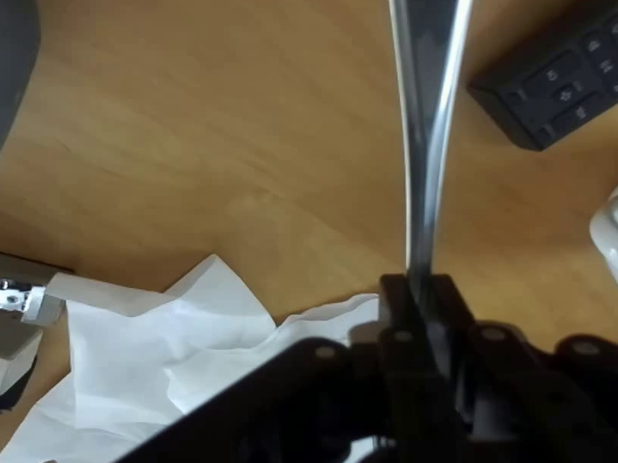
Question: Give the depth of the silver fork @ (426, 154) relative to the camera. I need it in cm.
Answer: 14.9 cm

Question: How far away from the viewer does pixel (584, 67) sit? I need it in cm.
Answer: 20.9 cm

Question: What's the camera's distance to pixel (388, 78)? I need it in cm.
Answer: 22.5 cm

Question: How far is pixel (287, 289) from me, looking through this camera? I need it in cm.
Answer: 30.7 cm

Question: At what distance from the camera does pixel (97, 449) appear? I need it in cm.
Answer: 36.9 cm

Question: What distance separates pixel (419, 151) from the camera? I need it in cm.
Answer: 14.9 cm

